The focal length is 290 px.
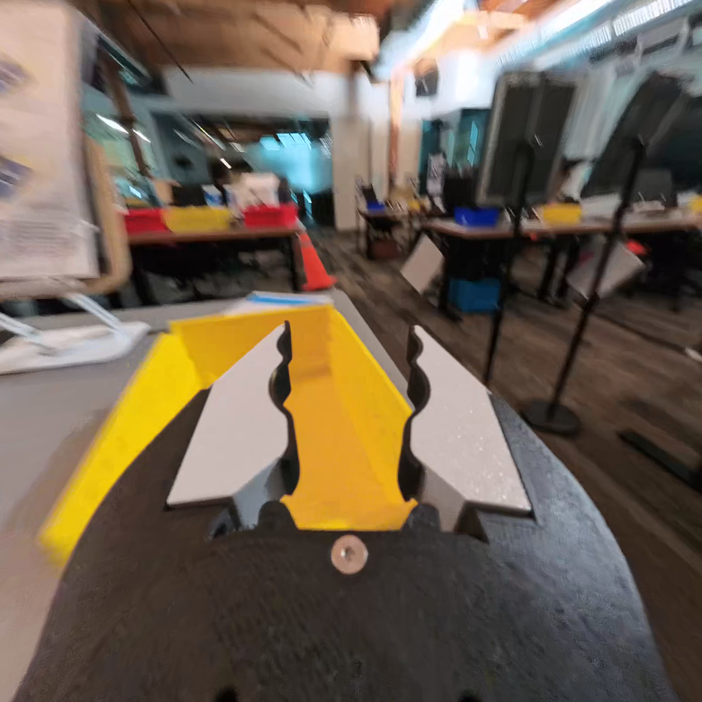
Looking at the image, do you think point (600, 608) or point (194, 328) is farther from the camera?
point (194, 328)

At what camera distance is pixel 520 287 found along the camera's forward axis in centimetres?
309.5

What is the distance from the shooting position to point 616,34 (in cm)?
404.9

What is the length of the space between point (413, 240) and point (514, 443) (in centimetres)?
505.9

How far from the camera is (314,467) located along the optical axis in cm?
29.7

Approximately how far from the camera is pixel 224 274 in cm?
385.6

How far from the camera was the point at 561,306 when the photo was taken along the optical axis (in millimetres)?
2604

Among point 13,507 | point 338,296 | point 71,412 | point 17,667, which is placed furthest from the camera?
point 338,296

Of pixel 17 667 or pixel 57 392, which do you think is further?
pixel 57 392

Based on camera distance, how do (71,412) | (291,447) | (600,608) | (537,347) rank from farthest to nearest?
(537,347)
(71,412)
(291,447)
(600,608)

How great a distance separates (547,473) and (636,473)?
1542 millimetres

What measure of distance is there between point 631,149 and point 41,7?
142.2 cm

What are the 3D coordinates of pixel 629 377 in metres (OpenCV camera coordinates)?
(1.564, 0.149, 1.655)

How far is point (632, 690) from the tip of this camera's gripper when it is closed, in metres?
0.134

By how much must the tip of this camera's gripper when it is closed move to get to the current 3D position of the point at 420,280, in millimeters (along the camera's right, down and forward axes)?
(641, -637, 2560)

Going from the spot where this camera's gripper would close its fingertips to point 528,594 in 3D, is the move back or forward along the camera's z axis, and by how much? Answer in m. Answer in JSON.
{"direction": "back", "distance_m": 0.107}

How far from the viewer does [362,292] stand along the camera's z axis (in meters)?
3.127

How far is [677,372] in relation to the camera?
1684mm

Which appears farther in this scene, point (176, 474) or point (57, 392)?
point (57, 392)

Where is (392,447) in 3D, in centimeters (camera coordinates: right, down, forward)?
(3.4, 7.9, 23.9)

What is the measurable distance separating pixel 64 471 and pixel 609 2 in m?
6.422

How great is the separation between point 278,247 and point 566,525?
6.348 feet

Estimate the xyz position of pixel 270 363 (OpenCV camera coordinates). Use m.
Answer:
(-0.028, 0.004, 0.102)

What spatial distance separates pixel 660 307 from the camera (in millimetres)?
2553

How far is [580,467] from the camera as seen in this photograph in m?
1.150

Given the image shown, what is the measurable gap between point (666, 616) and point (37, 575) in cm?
127.5

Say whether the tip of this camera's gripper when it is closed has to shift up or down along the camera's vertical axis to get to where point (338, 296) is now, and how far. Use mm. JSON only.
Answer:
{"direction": "up", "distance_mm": 129}
